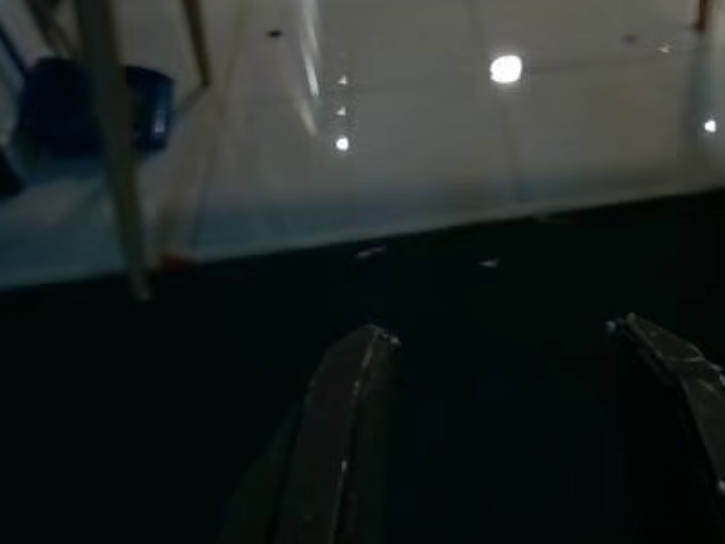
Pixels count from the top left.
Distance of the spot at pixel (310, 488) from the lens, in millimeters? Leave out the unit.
76
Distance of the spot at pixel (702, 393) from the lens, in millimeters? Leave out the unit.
80
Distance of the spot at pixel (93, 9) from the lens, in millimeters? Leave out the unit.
922
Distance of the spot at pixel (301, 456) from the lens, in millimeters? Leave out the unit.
79
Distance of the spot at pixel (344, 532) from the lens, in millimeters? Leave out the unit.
73
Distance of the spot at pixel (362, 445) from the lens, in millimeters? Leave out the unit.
83
